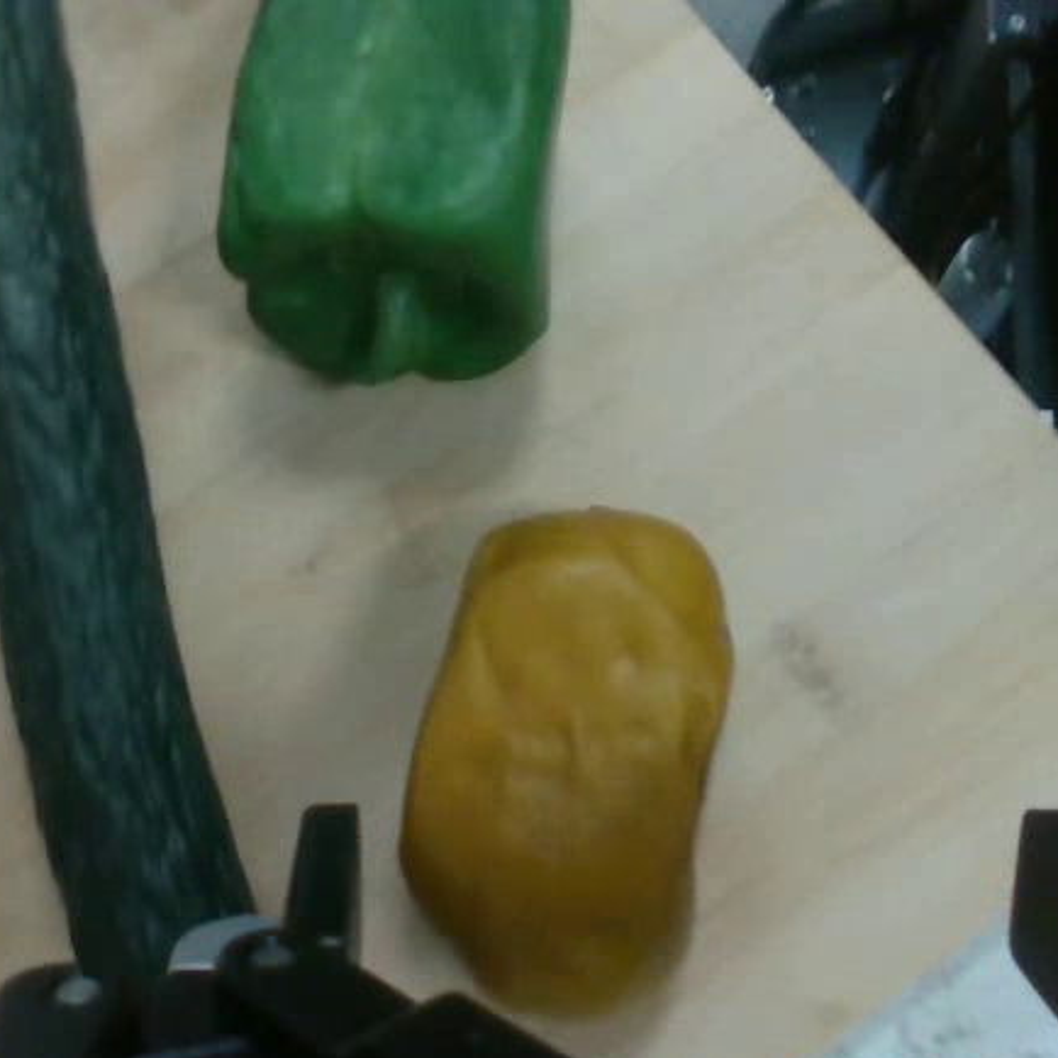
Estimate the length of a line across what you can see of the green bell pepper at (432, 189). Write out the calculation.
Physical size ~ 6.2 cm
Opposite edges: (226, 173), (547, 198)
Size in pixels = sqrt((547 - 226)**2 + (198 - 173)**2) = 322 px
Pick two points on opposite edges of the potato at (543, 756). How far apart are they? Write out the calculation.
Physical size ~ 5.3 cm
Opposite edges: (418, 732), (705, 787)
Size in pixels = sqrt((705 - 418)**2 + (787 - 732)**2) = 292 px
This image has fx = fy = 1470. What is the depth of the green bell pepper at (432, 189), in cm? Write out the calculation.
Distance from the camera = focal length * physical size / size in pixels = 1470 * 6.2 / 322 = 28.3 cm
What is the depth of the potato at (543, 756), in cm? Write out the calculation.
Distance from the camera = focal length * physical size / size in pixels = 1470 * 5.3 / 292 = 26.7 cm
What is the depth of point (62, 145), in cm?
31.6
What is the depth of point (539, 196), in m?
0.288
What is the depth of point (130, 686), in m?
0.284
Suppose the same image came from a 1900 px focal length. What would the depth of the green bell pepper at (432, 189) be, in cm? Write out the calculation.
Distance from the camera = focal length * physical size / size in pixels = 1900 * 6.2 / 322 = 36.6 cm
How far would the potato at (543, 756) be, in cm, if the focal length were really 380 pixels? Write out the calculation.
Distance from the camera = focal length * physical size / size in pixels = 380 * 5.3 / 292 = 6.9 cm
